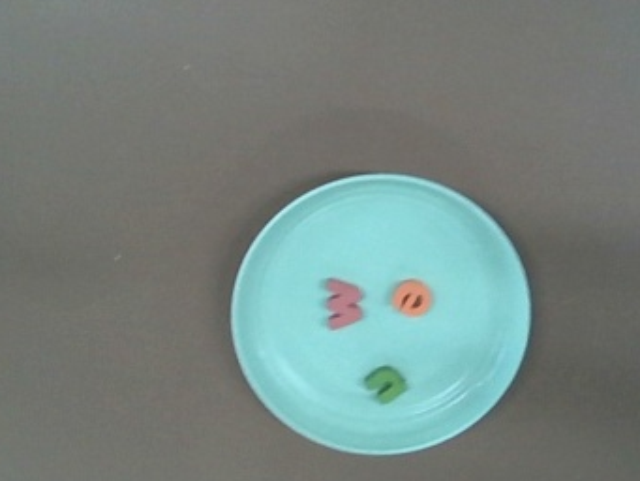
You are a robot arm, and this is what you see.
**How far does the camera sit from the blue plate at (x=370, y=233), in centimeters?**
Around 48.7 centimeters.

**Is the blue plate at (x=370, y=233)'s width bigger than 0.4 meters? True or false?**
False

